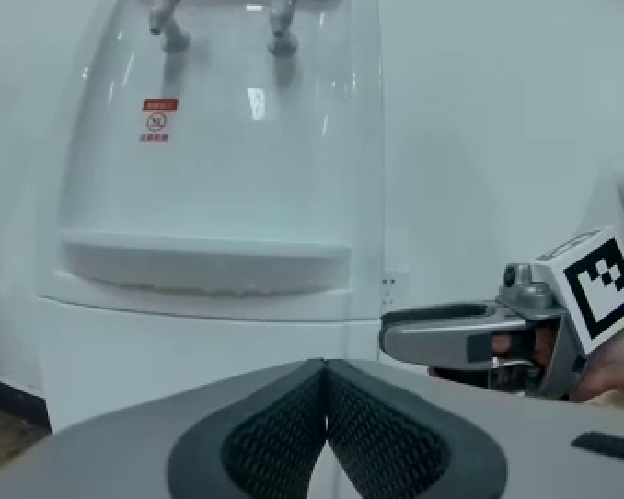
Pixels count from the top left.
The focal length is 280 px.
- The point at (398, 43) is how far from the camera? Answer in inches. Round it. Leave out the unit.
= 20
- How far off is the point at (247, 273) from the point at (507, 34)? Answer in inches. Round it. Leave out the unit.
= 37
- Which would the camera see as farther away: the point at (470, 415) or the point at (321, 34)?
= point at (321, 34)
